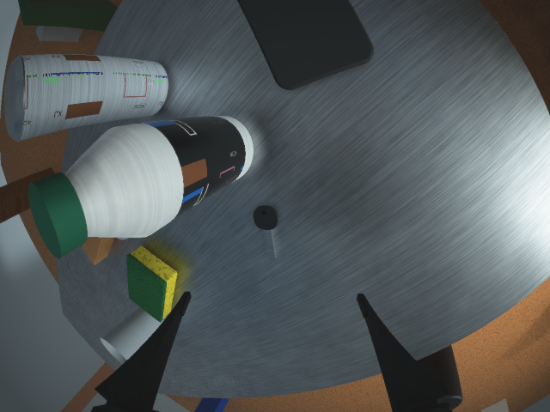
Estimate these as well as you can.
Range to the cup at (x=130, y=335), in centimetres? Maybe 26cm.
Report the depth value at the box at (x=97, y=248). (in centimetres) I'd estimate 26cm.
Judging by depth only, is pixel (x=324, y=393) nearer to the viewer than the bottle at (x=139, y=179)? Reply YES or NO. NO.
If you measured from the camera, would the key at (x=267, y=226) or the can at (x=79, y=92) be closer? Should be the can.
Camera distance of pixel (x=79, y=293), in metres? Roughly 0.46m from the viewpoint.
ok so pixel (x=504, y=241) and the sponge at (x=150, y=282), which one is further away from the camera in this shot The sponge at (x=150, y=282).
